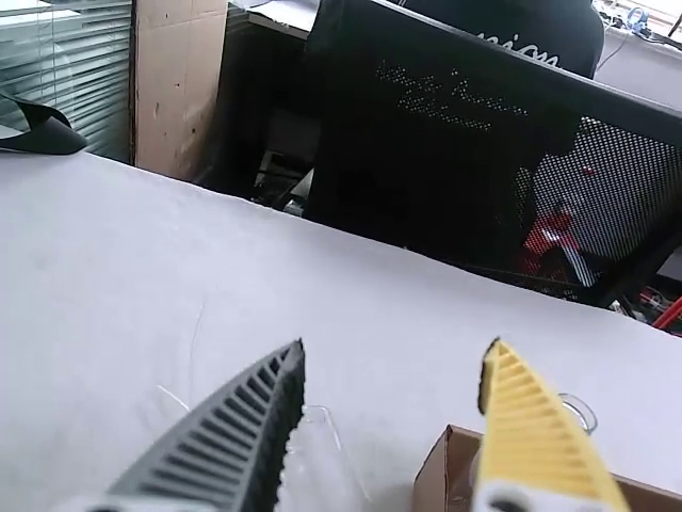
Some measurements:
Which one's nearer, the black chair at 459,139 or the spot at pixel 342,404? The spot at pixel 342,404.
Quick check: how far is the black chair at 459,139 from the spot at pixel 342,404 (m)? About 0.395 m.
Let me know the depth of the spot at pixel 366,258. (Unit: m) About 0.502 m.
